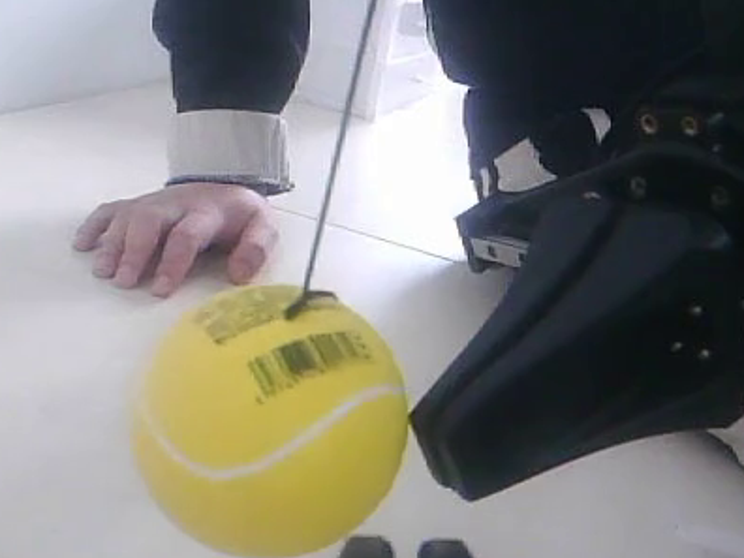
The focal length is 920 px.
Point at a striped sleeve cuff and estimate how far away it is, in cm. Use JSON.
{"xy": [220, 145], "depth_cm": 67.1}
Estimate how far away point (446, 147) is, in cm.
108.1
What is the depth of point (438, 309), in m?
0.646
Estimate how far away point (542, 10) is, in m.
0.626
